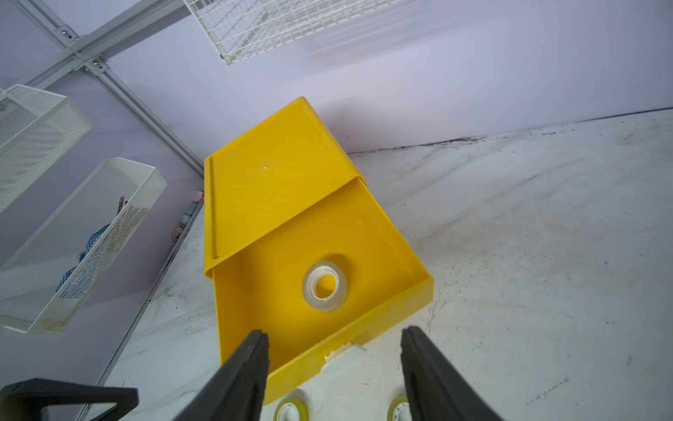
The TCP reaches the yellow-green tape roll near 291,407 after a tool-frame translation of 0.061 metres to the left, 0.305 metres down and 0.119 metres forward.
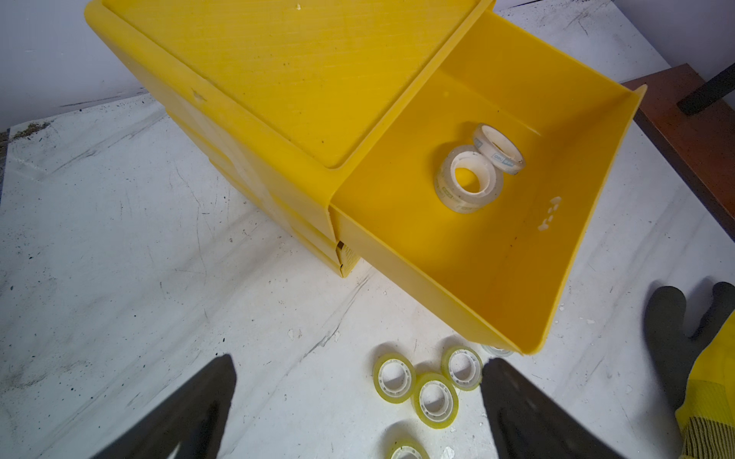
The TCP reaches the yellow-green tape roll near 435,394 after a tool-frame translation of 0.083 metres to the right, 0.203 metres down and 0.117 metres forward.
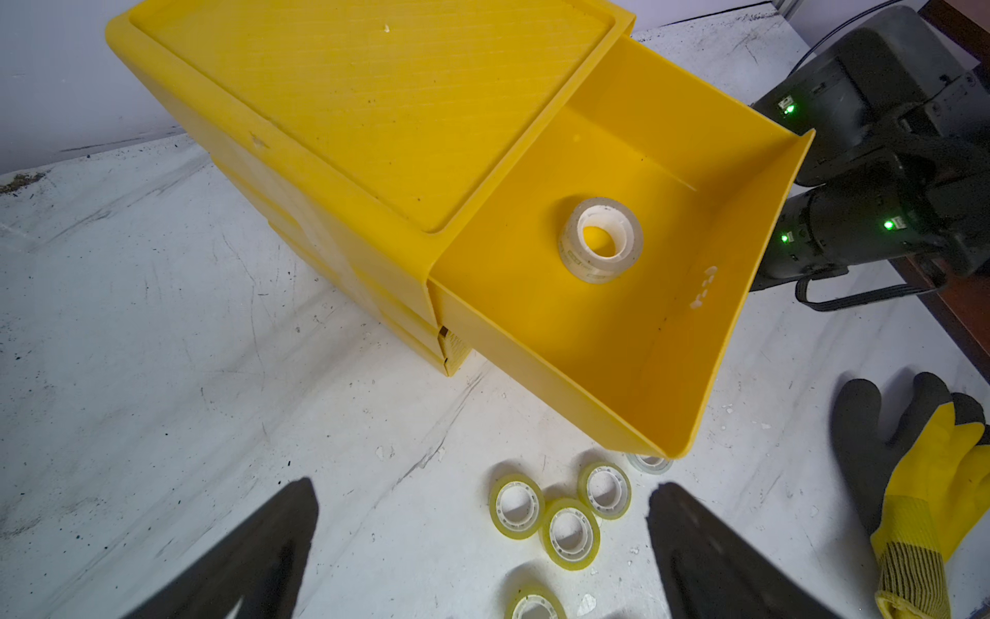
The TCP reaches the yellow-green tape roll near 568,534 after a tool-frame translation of 0.071 metres to the right, 0.213 metres down and 0.122 metres forward.
